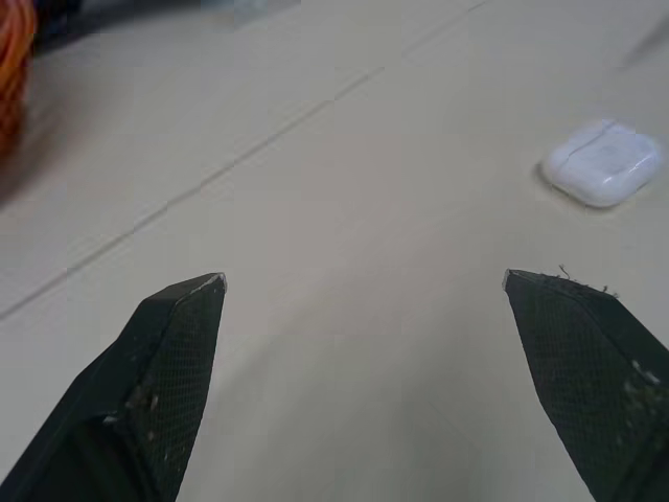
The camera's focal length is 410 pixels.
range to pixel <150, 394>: 6.1 centimeters
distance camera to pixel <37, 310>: 21.4 centimeters
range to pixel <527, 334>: 9.3 centimeters
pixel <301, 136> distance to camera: 28.1 centimeters
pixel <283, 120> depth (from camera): 29.4 centimeters
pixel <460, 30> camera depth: 35.1 centimeters
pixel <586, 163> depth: 22.7 centimeters
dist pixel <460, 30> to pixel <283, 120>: 18.3 centimeters
